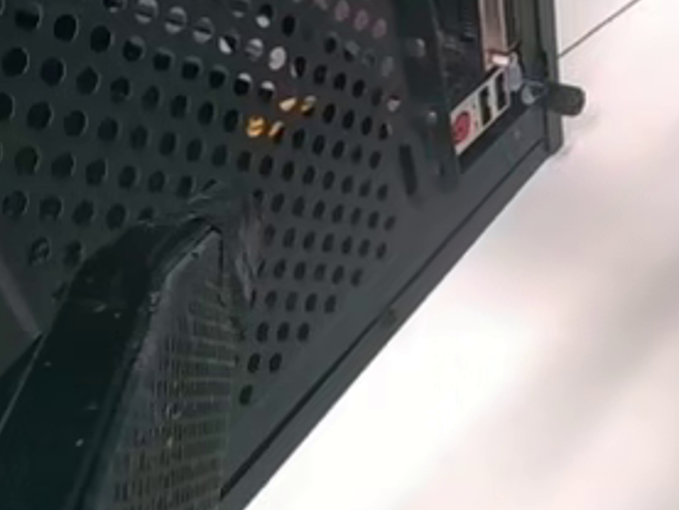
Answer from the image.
### point x=405, y=185 further from lens than point x=192, y=231
yes

### point x=491, y=386 further from lens than point x=633, y=185
no

### point x=148, y=160 further from lens than point x=457, y=64
no

### Depth reading at point x=354, y=74 (meters)? No need to be exact. Number only.
0.22

